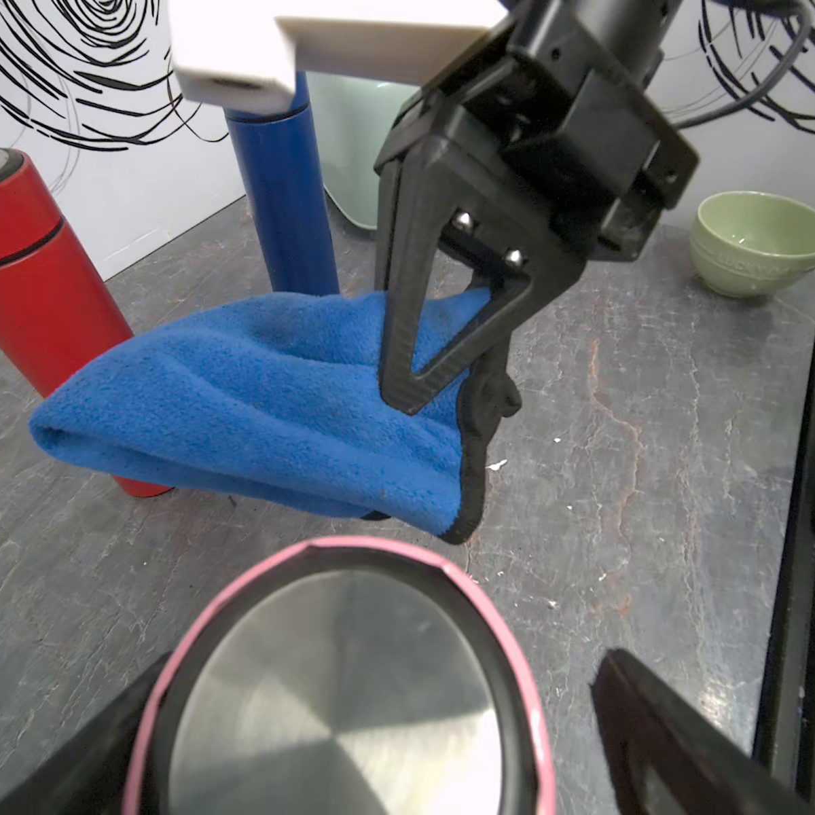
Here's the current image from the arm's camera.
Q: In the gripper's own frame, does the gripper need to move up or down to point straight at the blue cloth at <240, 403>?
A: up
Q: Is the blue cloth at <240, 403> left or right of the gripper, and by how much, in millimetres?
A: 51 millimetres to the left
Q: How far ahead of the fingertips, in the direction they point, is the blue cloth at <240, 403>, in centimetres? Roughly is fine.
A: 8 centimetres
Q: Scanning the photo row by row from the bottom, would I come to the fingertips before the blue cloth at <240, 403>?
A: yes
